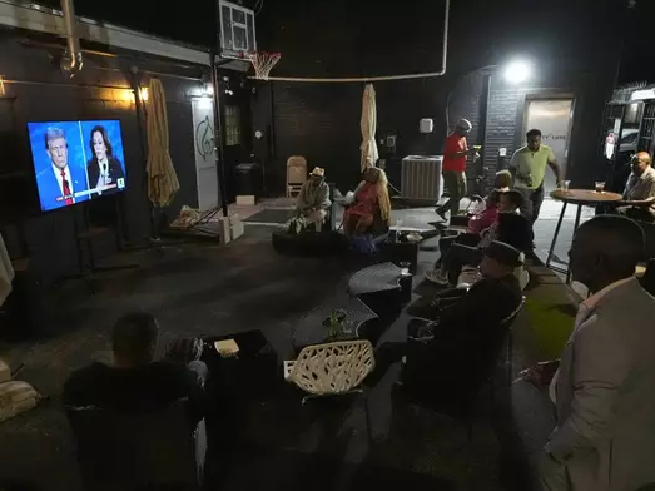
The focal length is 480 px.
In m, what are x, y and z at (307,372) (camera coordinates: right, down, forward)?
(-0.13, 0.81, 3.03)

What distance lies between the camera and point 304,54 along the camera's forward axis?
11.9 meters

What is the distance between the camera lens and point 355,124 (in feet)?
39.6

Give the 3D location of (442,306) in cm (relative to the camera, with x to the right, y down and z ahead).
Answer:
(97, 52, 412)

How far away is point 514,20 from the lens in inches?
430

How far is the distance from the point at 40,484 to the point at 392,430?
221 centimetres

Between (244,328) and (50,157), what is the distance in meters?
3.05

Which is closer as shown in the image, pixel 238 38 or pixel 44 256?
pixel 44 256

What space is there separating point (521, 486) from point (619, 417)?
4.82 feet

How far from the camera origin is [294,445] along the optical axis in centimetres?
307

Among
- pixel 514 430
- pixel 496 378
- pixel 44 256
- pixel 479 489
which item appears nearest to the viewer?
pixel 479 489

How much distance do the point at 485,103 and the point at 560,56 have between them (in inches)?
70.3

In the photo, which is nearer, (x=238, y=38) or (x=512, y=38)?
(x=238, y=38)

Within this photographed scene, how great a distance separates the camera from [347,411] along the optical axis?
3.46 meters

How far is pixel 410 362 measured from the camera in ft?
9.90

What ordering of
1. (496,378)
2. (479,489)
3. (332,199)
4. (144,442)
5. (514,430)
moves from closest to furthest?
(144,442) < (479,489) < (514,430) < (496,378) < (332,199)

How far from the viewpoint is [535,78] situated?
436 inches

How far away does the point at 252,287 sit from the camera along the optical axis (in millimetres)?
5886

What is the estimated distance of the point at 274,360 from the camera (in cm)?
340

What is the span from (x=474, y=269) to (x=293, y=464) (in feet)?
9.20

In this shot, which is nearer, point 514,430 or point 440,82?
point 514,430

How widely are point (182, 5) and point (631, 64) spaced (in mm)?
9711

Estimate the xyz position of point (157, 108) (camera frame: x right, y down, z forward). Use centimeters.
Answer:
(-266, -214, 727)
